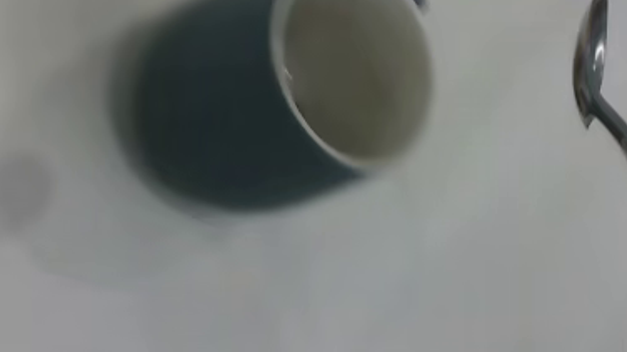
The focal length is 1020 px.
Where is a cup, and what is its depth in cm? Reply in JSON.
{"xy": [282, 87], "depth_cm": 33.3}
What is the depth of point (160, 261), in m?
0.396
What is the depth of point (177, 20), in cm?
38.1
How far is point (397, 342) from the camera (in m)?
0.476
